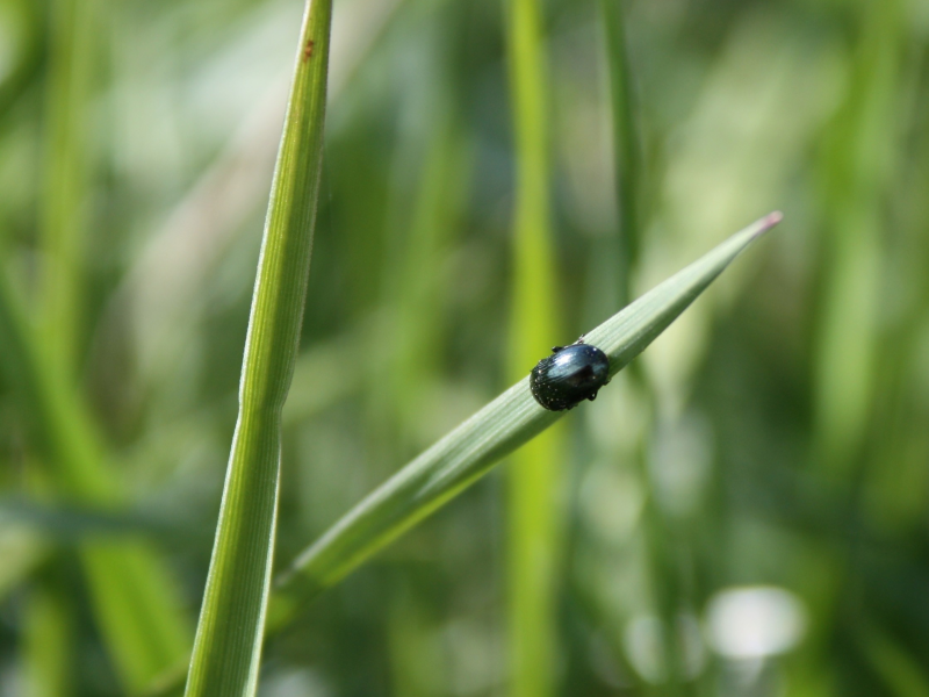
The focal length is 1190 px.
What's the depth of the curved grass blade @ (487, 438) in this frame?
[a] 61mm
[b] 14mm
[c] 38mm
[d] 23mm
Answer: a
